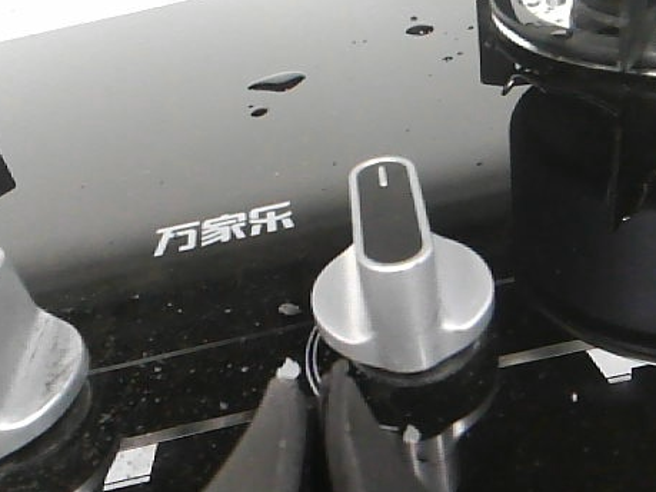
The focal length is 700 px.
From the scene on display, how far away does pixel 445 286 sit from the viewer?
162 mm

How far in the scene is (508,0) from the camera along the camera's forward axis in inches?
13.17

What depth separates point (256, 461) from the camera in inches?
3.35

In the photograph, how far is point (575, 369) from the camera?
16.5 centimetres

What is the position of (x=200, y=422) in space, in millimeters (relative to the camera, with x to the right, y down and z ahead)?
(-31, 43, 172)

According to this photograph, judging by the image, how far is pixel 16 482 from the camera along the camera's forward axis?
0.552 ft

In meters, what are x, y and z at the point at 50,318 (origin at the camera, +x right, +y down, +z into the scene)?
(-0.072, 0.019, 0.182)

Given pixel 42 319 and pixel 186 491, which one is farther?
pixel 42 319

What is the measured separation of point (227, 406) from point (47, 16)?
0.434m

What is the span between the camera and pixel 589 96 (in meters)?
0.260

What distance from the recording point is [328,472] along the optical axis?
0.092 meters

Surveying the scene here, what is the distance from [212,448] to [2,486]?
5.1 centimetres

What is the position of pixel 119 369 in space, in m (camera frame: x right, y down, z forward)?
(-0.057, 0.034, 0.193)

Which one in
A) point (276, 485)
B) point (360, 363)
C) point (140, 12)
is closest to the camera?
point (276, 485)

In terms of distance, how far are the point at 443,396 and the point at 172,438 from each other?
0.215ft

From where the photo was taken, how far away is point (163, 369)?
19.0cm

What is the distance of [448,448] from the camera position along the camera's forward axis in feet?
0.501

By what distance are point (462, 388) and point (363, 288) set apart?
0.036 meters

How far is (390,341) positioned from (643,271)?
0.254ft

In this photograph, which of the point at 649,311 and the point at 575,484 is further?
the point at 649,311

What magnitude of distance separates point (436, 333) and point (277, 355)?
50 mm

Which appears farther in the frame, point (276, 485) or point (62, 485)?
point (62, 485)

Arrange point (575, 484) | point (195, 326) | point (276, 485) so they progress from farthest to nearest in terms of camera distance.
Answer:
1. point (195, 326)
2. point (575, 484)
3. point (276, 485)
